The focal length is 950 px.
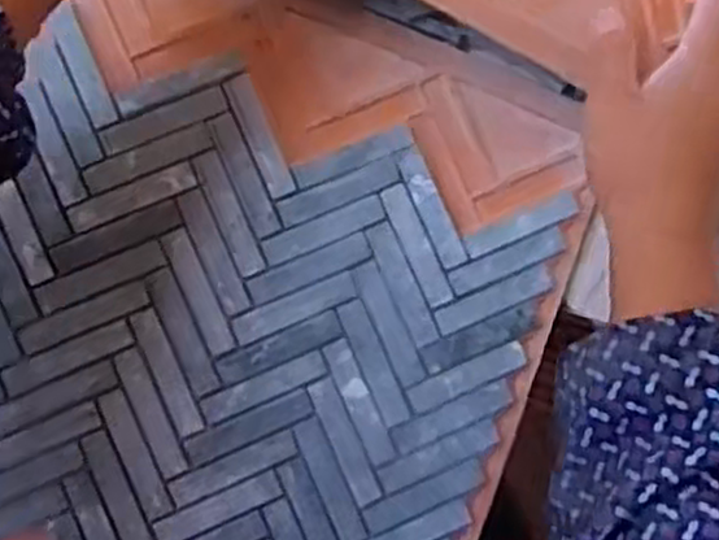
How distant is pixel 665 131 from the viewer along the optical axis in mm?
422

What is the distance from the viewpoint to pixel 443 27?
50.1cm

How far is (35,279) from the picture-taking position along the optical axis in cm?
44.8

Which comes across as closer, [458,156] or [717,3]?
[717,3]

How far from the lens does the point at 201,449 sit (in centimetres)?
45.2

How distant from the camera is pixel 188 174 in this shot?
0.470 metres

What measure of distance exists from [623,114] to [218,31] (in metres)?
0.202

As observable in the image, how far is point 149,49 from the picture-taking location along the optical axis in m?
0.479

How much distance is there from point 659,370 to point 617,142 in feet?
0.346

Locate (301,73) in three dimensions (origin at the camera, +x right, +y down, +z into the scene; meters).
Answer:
(-0.030, -0.099, 0.484)

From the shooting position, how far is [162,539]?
1.447ft

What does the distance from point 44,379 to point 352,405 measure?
150 millimetres

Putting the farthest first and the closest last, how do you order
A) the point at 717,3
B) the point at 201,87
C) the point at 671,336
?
the point at 201,87, the point at 717,3, the point at 671,336

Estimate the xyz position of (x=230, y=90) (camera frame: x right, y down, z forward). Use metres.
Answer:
(-0.066, -0.090, 0.475)

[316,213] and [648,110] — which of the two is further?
[316,213]

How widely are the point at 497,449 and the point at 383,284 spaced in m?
0.100

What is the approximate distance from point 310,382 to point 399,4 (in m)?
0.199

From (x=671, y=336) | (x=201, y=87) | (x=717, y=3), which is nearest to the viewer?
(x=671, y=336)

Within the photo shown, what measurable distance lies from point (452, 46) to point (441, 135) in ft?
0.157

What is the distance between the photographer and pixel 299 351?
0.467m

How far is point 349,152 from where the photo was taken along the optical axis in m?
0.485

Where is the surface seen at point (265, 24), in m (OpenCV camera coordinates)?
(-0.049, -0.126, 0.486)

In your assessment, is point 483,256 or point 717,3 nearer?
point 717,3
